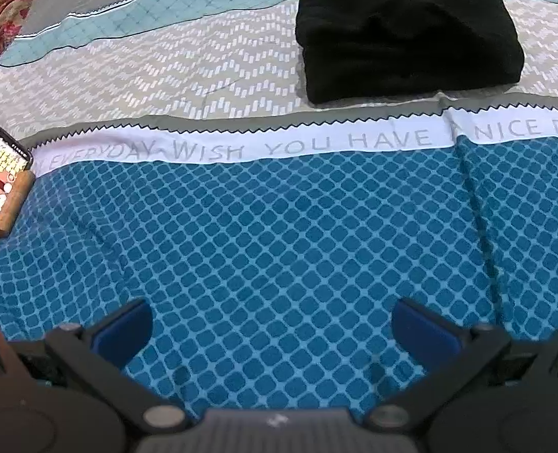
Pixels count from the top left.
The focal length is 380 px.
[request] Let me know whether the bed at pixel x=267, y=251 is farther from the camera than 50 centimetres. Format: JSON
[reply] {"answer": false}
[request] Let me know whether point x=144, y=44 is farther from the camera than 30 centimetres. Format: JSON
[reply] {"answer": true}
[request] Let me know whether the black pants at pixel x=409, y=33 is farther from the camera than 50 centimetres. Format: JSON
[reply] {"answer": false}
